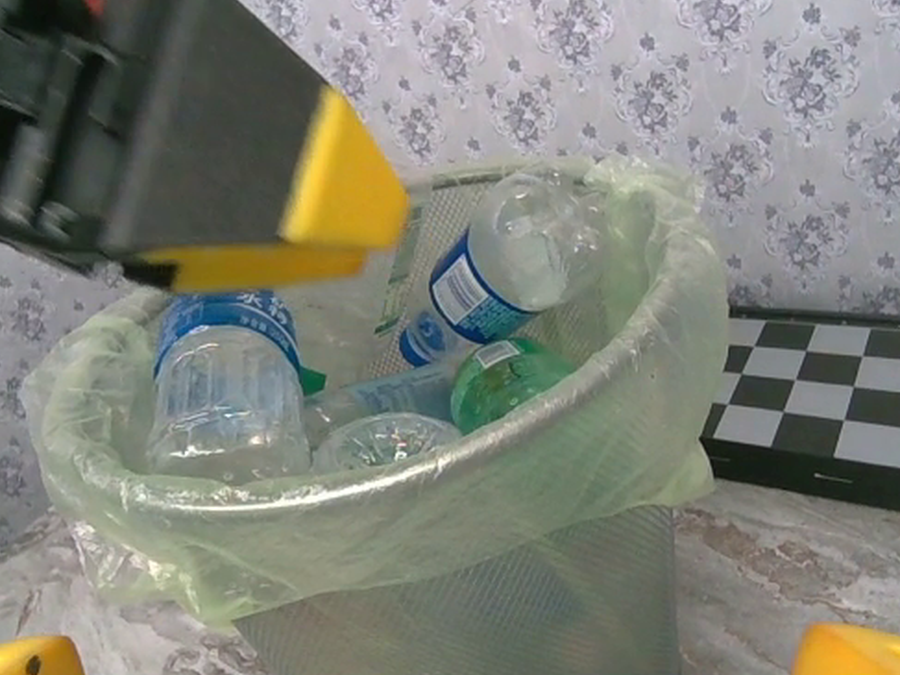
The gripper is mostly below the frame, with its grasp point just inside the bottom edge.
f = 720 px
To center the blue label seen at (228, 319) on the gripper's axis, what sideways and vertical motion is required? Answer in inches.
Move the gripper 3.4in to the left and 1.2in down.
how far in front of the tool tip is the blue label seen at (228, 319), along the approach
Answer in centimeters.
Approximately 22.2cm.
